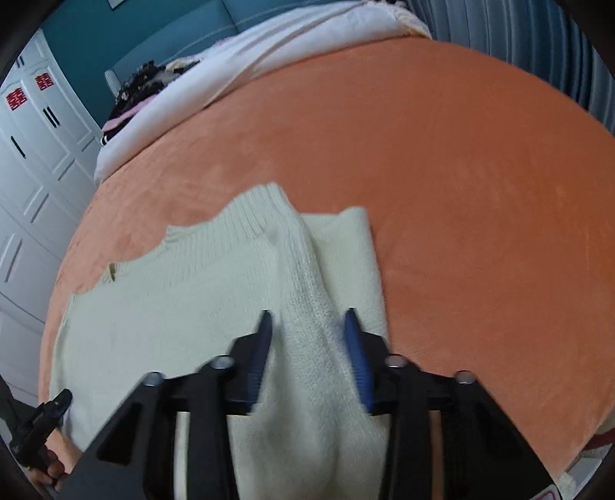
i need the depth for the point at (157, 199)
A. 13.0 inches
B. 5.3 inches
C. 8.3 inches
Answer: A.
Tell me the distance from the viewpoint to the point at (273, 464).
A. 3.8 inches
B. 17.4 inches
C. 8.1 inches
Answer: A.
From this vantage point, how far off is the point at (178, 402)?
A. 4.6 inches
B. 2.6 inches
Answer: B.
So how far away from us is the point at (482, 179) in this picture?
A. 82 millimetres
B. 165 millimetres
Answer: B.
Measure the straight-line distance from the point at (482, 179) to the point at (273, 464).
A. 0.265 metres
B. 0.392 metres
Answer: A.
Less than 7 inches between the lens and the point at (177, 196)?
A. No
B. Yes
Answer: A.
